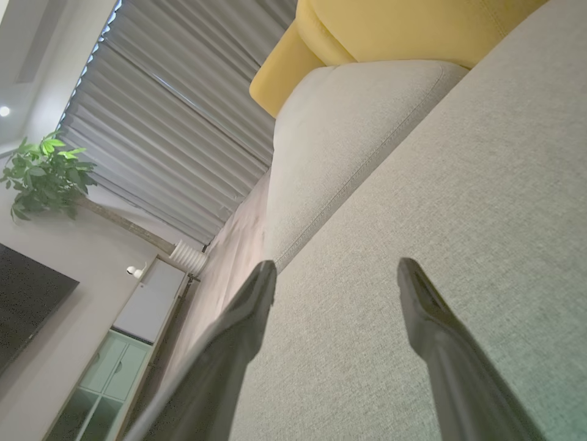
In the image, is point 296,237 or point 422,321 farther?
point 296,237

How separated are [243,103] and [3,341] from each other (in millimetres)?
2897

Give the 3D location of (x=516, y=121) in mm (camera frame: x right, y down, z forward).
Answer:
(168, -76, 213)

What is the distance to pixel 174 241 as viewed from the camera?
377.6 centimetres

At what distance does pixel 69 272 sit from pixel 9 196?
94.7cm

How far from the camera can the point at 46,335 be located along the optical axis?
2300 millimetres

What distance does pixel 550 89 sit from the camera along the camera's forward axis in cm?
20.3

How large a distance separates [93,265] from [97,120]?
1678 mm

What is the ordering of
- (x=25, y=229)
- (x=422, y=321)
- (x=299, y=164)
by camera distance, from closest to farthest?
(x=422, y=321)
(x=299, y=164)
(x=25, y=229)

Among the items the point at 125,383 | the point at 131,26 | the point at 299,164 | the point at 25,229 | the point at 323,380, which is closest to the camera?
the point at 323,380

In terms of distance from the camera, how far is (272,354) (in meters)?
0.30

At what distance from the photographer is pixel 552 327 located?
0.387 feet

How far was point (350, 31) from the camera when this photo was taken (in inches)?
41.24

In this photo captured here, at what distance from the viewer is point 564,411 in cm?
9.9

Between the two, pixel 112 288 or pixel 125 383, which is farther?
pixel 112 288

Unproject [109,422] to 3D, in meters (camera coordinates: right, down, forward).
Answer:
(-1.141, 1.250, 1.879)

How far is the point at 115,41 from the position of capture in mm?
3329

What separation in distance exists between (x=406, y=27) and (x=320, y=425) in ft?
2.30

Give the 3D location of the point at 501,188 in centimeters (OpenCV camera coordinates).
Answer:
(13.7, -2.2, 18.6)

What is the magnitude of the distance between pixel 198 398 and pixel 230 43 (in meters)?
3.79

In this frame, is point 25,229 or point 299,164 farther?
point 25,229

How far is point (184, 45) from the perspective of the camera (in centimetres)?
333.0

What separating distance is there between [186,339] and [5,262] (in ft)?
4.92
